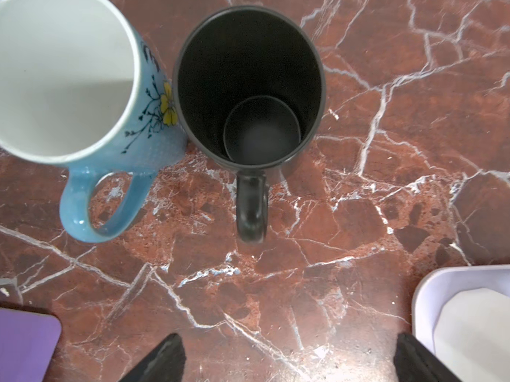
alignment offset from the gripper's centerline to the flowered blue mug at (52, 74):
left: 5.5 inches; up: 3.4 inches
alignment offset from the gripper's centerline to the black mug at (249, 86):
left: 1.2 inches; up: 3.1 inches
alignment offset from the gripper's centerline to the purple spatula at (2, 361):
left: 9.2 inches; down: 4.3 inches
